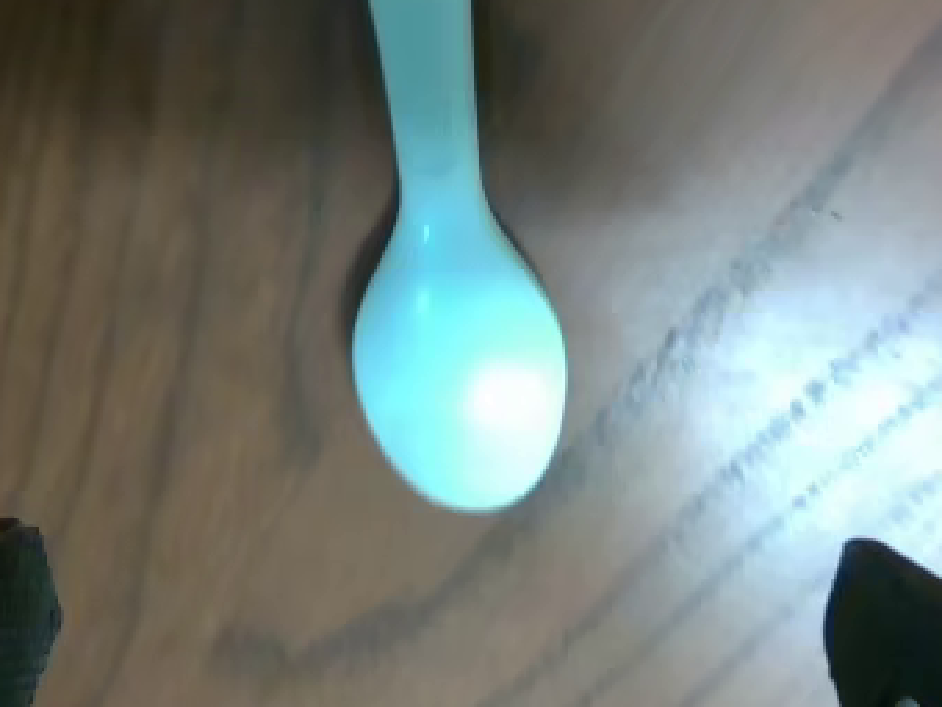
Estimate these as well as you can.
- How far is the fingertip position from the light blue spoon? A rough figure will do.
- 5 centimetres.
